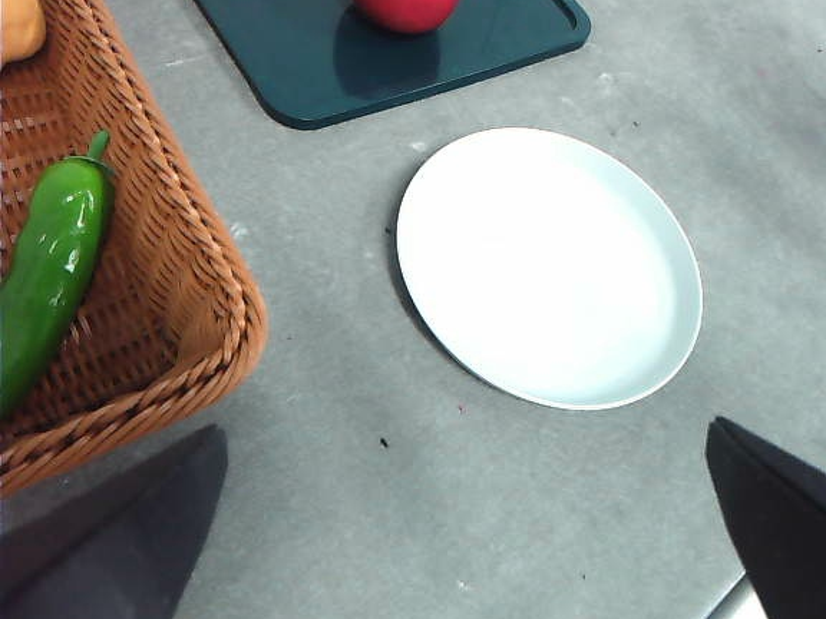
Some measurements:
Input: To slide the plate located at x=549, y=267 to the horizontal centre of the photo, which way should it move, right or left?
[A] left
[B] right
Output: A
Input: If someone said the camera shows the green pepper located at x=49, y=261 on the gripper's right, would you agree or disagree?
[A] agree
[B] disagree
Output: B
